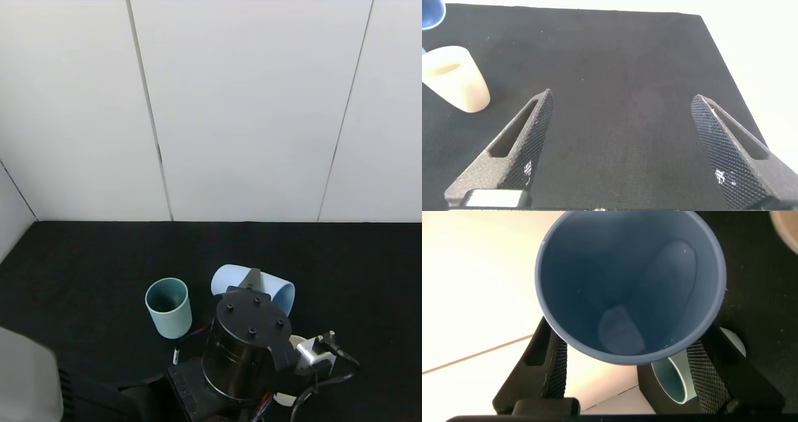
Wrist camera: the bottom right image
Operator: What's the additional depth of the surface at (493, 247) compared with the surface at (730, 408) (inches)?
Robot: 12.1 inches.
Operator: What's the additional depth of the surface at (538, 239) compared with the surface at (699, 351) (inches)?
Robot: 12.0 inches.
Operator: What's the additional depth of the surface at (790, 326) compared with the surface at (754, 385) (inches)?
Robot: 4.2 inches.
Operator: For this image, is the surface at (528, 302) less than 9 inches away from the camera? Reply YES or NO.
Robot: NO.
